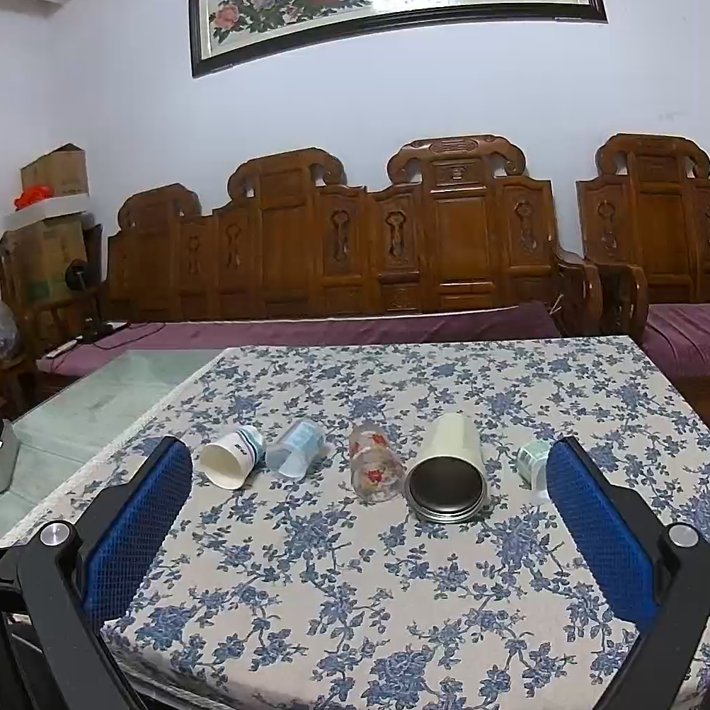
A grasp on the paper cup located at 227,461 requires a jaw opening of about 63 mm.
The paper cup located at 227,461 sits 533 mm from the camera.
